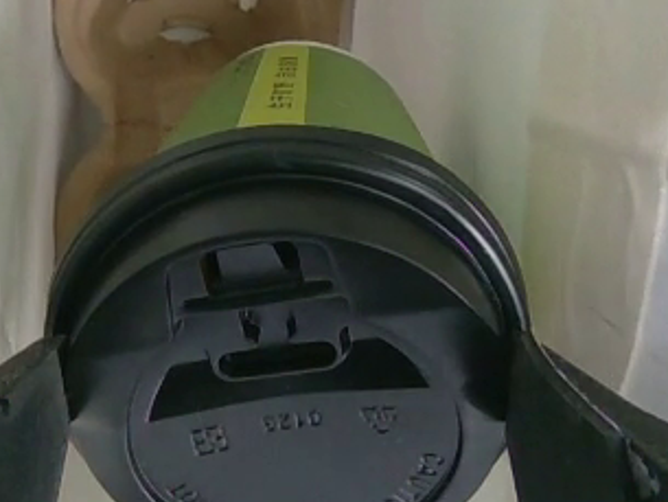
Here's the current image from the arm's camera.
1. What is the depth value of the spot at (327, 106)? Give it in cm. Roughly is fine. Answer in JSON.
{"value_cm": 17}
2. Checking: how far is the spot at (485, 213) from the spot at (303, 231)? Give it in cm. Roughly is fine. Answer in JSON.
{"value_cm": 4}
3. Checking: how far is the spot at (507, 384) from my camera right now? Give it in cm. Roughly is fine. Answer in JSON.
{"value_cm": 15}
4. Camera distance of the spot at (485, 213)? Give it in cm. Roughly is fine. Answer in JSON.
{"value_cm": 15}
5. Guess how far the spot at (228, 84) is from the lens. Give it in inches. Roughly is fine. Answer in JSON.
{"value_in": 8}
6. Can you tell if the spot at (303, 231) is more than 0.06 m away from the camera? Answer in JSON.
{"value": true}
